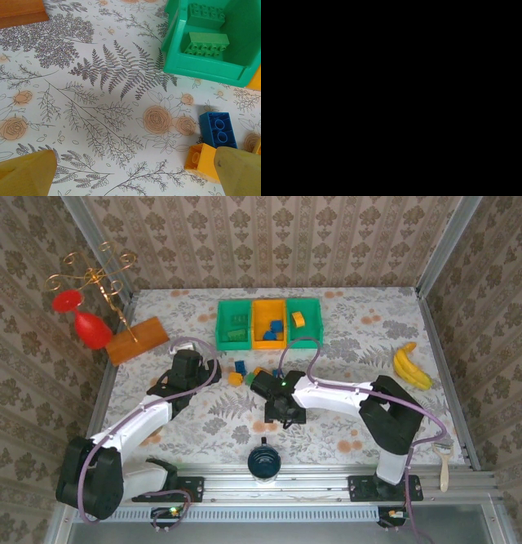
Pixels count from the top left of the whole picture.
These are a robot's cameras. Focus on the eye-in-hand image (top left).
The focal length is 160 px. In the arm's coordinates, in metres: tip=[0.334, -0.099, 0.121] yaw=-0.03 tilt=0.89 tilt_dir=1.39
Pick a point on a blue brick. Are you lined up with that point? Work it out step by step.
Blue brick: at (218, 130)
Where the gripper would land if lowered vertically: (118, 163)
Gap right in the image ~ 0.123 m
Gap up in the image ~ 0.036 m
Image right, in the arm's axes = (cos(yaw), sin(yaw)) = (cos(-0.03), sin(-0.03)) = (1.000, -0.030)
Image up, in the arm's axes = (-sin(yaw), cos(yaw)) = (0.030, 1.000)
Move = gap right * image right + gap up * image up = 0.123 * (1.000, -0.030) + 0.036 * (0.030, 1.000) = (0.124, 0.032) m
Target = tip + move = (0.334, -0.099) + (0.124, 0.032) = (0.458, -0.067) m
Length of the move = sqrt(0.124**2 + 0.032**2) = 0.128 m
Lined up (within 0.02 m)? 0.128 >= 0.02, so no
